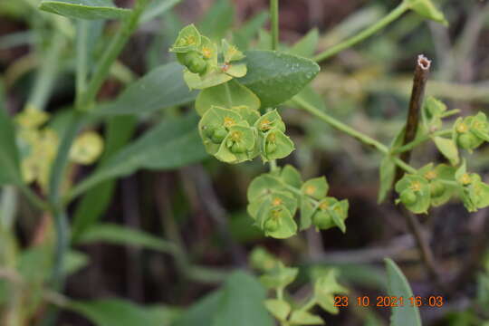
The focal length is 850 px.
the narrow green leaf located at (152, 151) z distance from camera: 151 millimeters
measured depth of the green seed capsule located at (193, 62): 107 millimeters
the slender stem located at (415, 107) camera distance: 120 millimeters
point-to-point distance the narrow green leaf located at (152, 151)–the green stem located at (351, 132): 45 millimeters
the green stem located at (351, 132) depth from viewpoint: 119 millimeters
